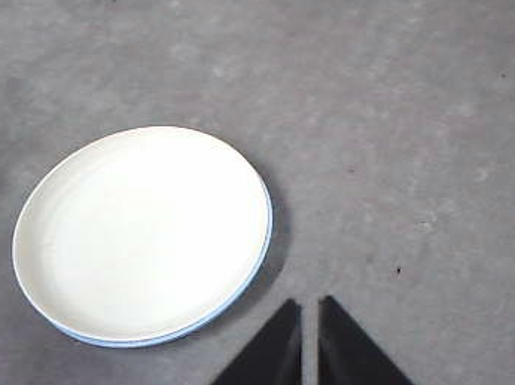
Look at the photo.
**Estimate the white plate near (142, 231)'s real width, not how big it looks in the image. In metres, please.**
Just about 0.198 m.

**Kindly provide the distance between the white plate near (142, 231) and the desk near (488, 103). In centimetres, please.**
Close to 33.2 cm.

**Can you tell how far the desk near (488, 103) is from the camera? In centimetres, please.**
I'd say 62.2 cm.

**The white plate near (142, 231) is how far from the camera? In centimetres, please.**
55.8 cm or so.

